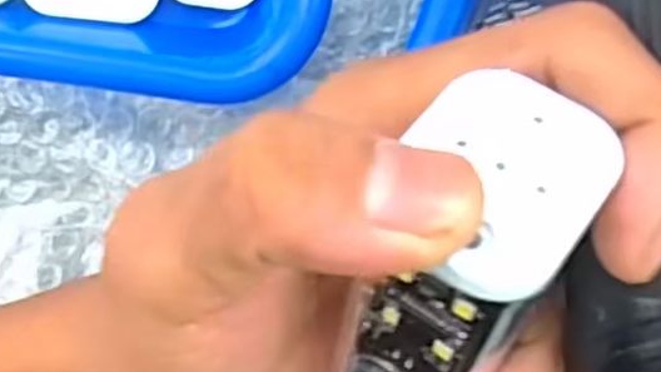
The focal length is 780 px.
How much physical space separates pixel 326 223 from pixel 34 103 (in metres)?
0.152

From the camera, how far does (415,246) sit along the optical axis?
0.351 ft

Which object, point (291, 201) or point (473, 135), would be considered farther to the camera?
point (473, 135)

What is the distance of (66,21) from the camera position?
217mm

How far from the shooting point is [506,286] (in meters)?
0.115

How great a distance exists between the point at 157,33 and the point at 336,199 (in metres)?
0.134

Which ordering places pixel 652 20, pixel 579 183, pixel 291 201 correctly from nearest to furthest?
pixel 291 201, pixel 579 183, pixel 652 20

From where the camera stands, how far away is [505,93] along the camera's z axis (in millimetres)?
133

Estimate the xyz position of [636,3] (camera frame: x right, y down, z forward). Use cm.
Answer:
(5.5, -3.3, 14.8)

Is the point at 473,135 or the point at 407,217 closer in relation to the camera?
the point at 407,217

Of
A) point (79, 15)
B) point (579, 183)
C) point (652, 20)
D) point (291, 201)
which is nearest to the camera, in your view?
point (291, 201)

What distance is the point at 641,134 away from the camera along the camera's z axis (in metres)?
0.126

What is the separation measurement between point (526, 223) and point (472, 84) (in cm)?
2.6

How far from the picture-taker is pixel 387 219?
106 mm

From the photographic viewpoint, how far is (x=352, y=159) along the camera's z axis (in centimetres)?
10.8

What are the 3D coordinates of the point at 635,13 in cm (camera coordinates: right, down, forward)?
(5.5, -3.2, 14.8)

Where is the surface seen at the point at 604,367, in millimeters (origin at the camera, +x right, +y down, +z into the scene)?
(50, 34, 155)

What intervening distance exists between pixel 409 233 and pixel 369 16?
0.139 metres

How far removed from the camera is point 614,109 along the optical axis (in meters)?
0.128

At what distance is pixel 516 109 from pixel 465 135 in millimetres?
11

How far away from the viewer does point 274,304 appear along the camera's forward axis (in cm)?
15.1

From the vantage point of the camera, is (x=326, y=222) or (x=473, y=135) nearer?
(x=326, y=222)
